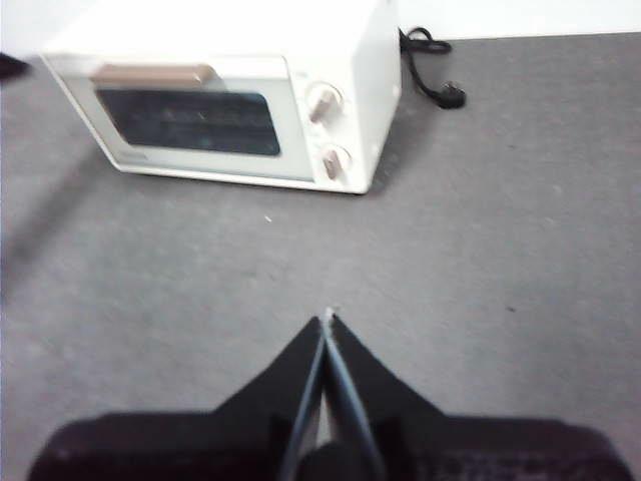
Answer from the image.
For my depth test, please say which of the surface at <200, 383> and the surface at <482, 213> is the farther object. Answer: The surface at <482, 213>.
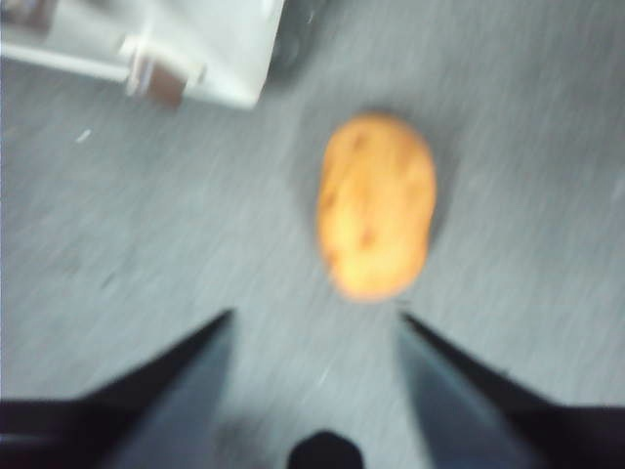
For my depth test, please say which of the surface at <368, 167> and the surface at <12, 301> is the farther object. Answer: The surface at <12, 301>.
